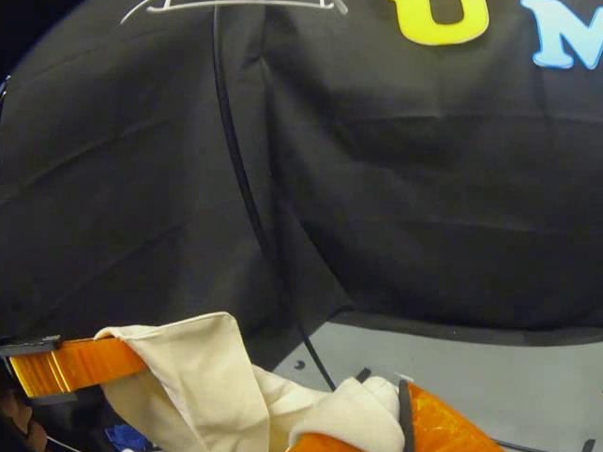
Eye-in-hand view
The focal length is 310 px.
- farther of the grey floor located at (x=506, y=388) and pixel (x=299, y=135): pixel (x=299, y=135)
- pixel (x=146, y=235) → the grey floor located at (x=506, y=388) length (centimeters): 128.0
- camera-nearest of pixel (x=379, y=347) and pixel (x=248, y=326): pixel (x=379, y=347)
- depth of pixel (x=596, y=416) (centimeters): 35.2
- camera-to-pixel (x=433, y=65) distance (centimeters): 68.3
- pixel (x=146, y=235) distance from viewpoint (centimeters): 91.9
- pixel (x=199, y=248) observed depth (centimeters): 102.3
- pixel (x=596, y=416) to pixel (x=248, y=326) dist (centimeters): 128.4
